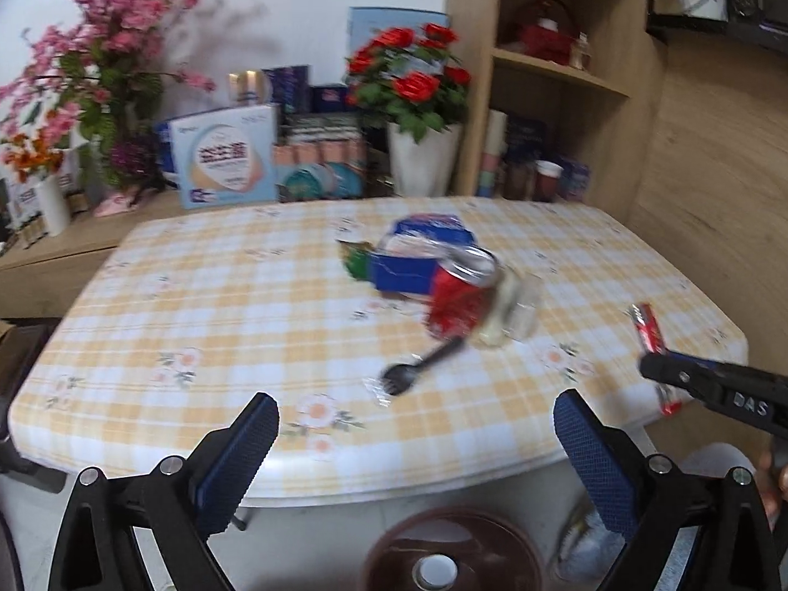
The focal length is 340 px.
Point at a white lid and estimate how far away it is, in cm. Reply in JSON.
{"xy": [436, 571], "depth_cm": 49.3}
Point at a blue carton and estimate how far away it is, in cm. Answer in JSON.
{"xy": [392, 273], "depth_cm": 40.6}
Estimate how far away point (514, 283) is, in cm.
42.6
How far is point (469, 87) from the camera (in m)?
0.663
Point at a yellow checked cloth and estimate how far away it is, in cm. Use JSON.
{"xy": [207, 310], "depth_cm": 39.0}
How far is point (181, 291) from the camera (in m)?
0.417
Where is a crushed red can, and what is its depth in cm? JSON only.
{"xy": [463, 280], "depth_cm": 31.8}
